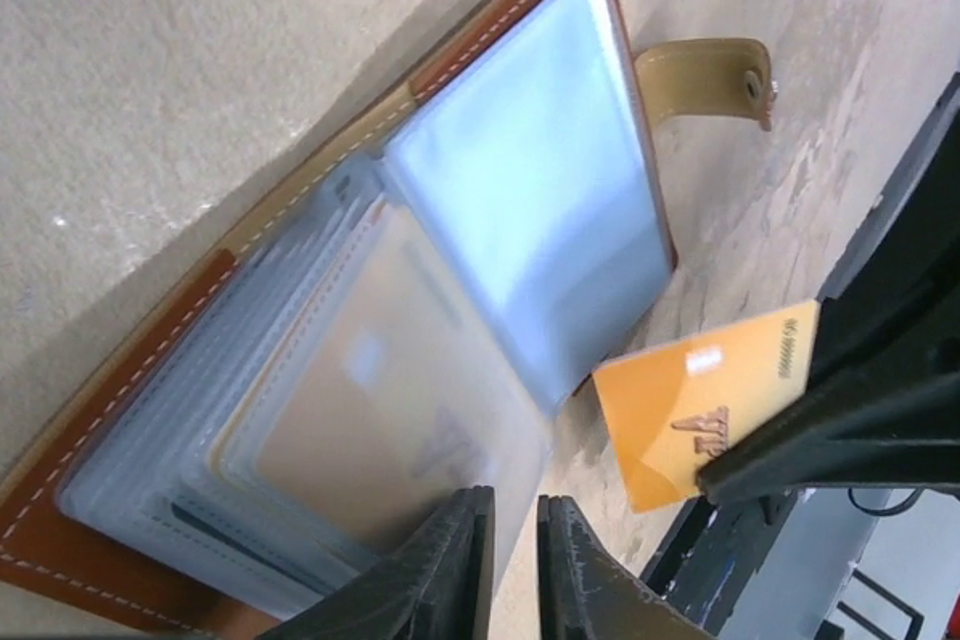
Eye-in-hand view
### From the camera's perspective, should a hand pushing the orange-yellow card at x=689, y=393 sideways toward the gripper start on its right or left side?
Right.

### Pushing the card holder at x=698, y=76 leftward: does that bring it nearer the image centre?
Yes.

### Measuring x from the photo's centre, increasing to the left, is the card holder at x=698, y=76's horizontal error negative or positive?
Negative.

